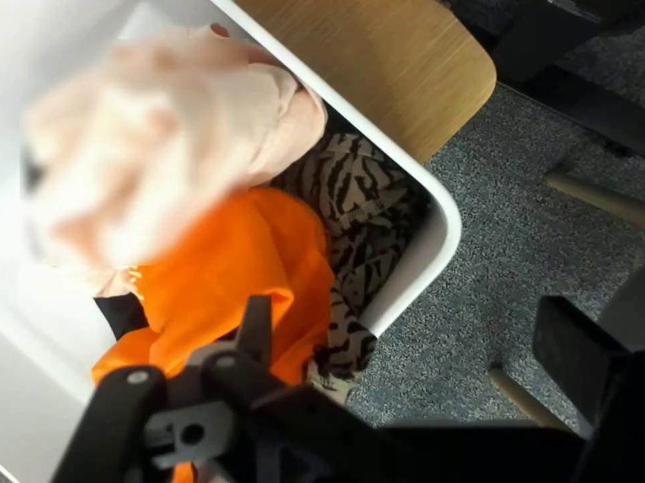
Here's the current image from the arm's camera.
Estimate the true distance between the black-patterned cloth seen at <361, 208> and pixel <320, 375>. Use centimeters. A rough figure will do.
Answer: 9
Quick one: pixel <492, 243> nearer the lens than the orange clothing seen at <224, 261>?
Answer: No.
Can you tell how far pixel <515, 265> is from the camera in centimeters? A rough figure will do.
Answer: 103
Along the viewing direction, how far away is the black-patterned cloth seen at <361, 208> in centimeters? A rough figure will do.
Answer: 26
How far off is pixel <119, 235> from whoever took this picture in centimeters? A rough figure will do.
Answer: 25
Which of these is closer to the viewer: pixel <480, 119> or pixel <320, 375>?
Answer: pixel <320, 375>
